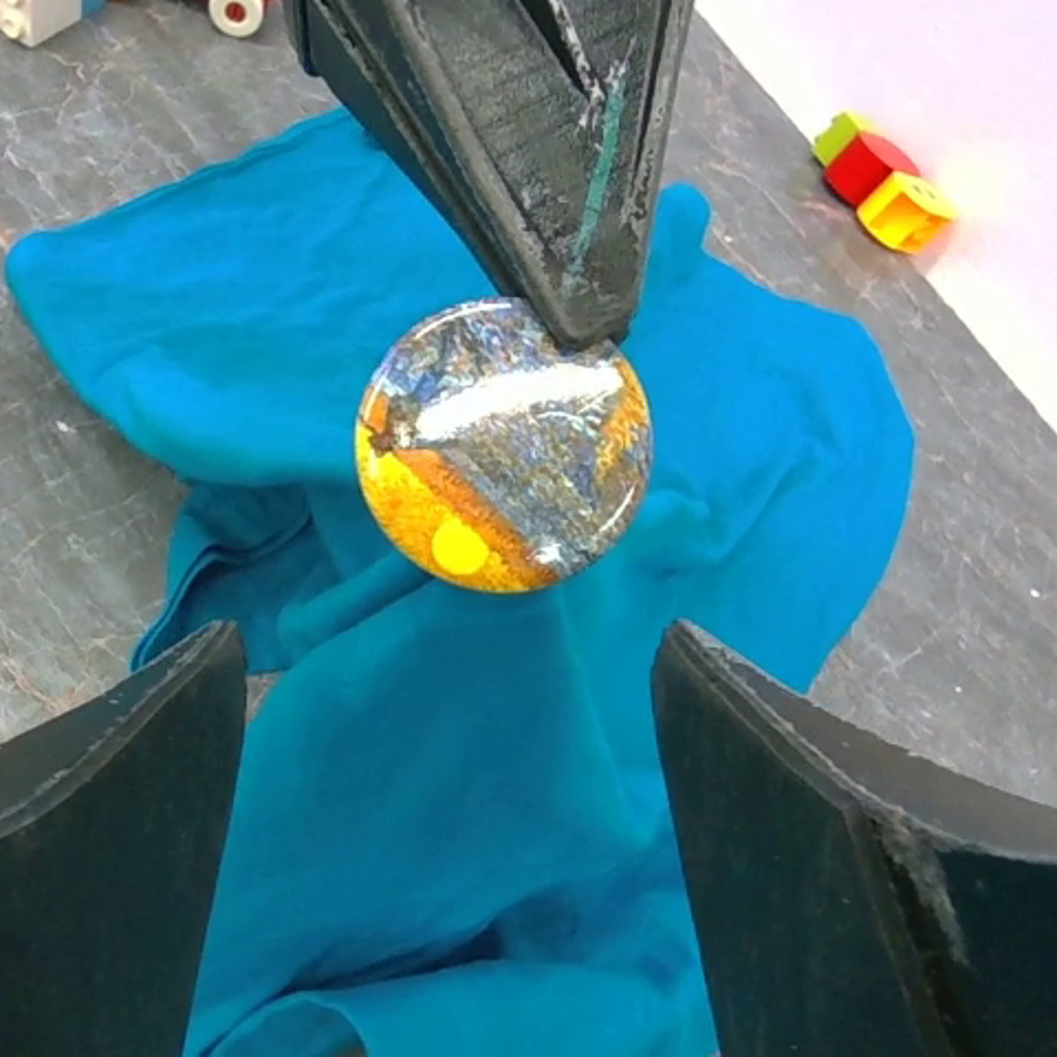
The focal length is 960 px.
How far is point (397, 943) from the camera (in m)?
0.25
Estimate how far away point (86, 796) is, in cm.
8.5
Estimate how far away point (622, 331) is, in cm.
14.0
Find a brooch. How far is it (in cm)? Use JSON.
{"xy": [503, 448], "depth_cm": 13.4}
